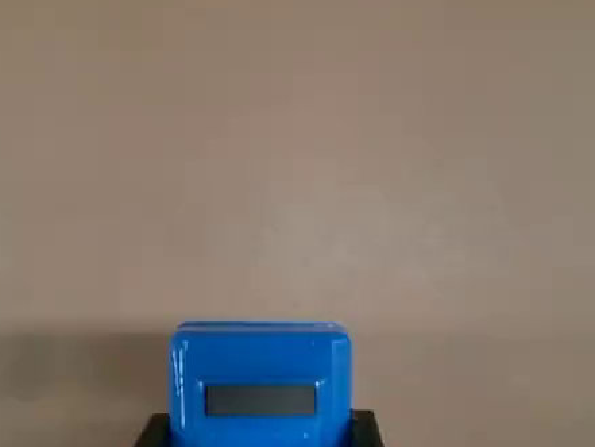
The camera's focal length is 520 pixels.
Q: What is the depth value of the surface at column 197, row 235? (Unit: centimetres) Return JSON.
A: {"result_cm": 26.0}
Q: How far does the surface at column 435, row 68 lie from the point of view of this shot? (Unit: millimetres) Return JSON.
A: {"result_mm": 281}
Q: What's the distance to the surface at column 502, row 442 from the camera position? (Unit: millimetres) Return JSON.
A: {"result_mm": 256}
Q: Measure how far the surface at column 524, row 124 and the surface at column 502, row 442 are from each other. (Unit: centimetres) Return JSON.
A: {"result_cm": 16.5}
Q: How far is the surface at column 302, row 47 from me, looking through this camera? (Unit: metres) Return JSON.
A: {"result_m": 0.277}
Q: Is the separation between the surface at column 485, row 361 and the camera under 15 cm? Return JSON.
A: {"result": false}
